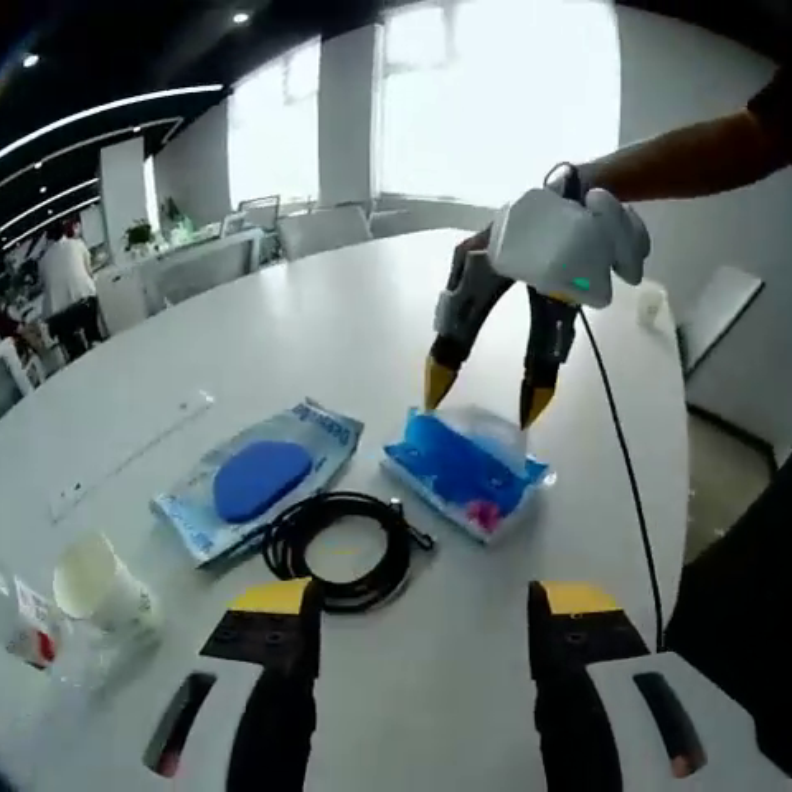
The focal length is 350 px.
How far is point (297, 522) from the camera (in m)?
0.276
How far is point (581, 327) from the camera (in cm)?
59.3
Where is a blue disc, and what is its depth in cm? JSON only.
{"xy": [264, 471], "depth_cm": 31.1}
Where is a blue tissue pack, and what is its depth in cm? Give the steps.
Pixel: (462, 457)
Opposite edges: (408, 418), (527, 506)
Apparent size = sqrt((527 - 408)^2 + (506 - 418)^2) = 148 px
True size: about 14.1 cm
Distance = focal length * true size / apparent size = 350 * 14.1 / 148 = 33.3 cm
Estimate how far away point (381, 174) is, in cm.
218.2
